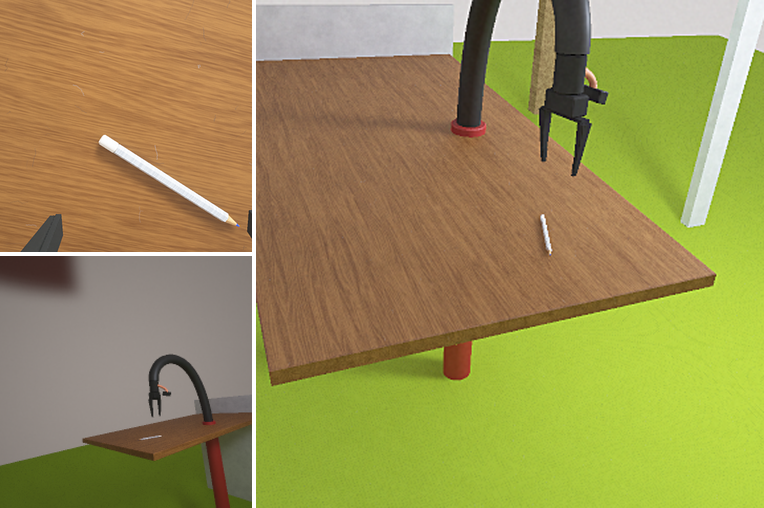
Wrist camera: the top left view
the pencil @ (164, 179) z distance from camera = 24.7 cm
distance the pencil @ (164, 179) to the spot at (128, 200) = 3.8 cm
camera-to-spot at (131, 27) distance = 22.1 cm
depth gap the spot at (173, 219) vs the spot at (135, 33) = 4.4 cm
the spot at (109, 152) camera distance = 24.7 cm
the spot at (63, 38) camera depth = 22.1 cm
